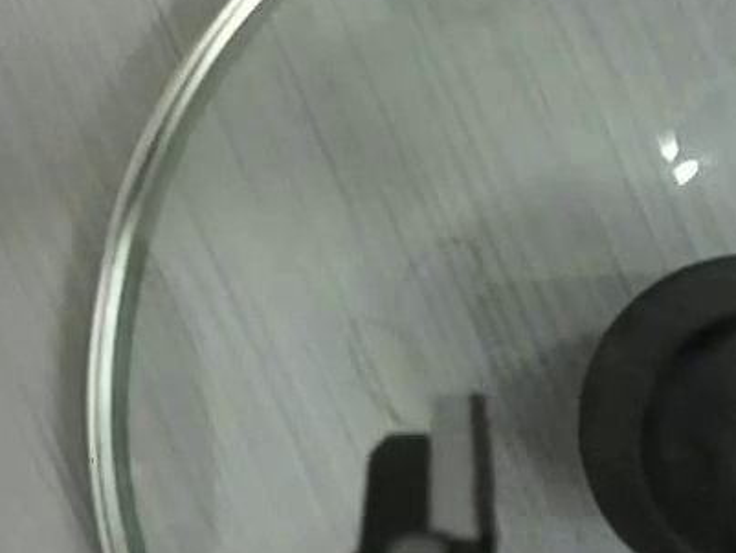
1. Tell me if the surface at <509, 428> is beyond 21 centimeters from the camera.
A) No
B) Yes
B
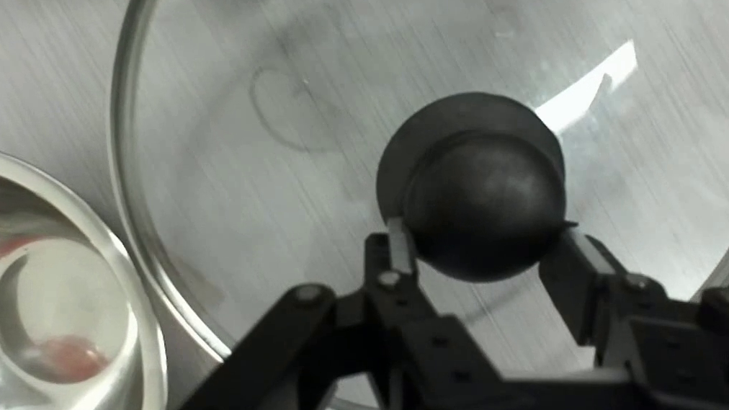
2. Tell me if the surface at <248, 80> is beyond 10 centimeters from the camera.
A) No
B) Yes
B
